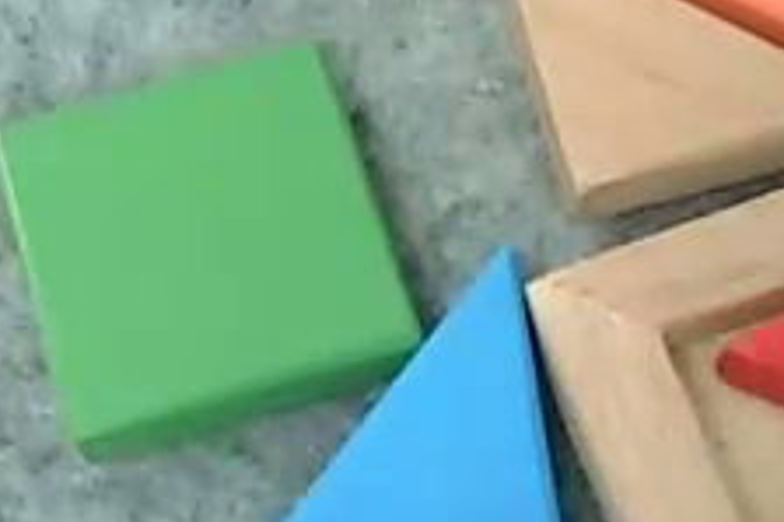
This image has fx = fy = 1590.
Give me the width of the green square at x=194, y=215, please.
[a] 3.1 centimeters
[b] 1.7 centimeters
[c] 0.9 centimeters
[a] 3.1 centimeters
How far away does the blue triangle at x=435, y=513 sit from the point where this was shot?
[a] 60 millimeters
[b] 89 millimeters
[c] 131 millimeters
[c] 131 millimeters
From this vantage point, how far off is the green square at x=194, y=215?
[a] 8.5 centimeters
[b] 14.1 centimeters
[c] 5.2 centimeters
[b] 14.1 centimeters
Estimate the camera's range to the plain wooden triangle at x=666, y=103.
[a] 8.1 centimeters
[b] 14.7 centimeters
[b] 14.7 centimeters
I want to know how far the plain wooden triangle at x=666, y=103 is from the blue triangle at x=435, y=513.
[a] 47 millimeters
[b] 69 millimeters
[a] 47 millimeters
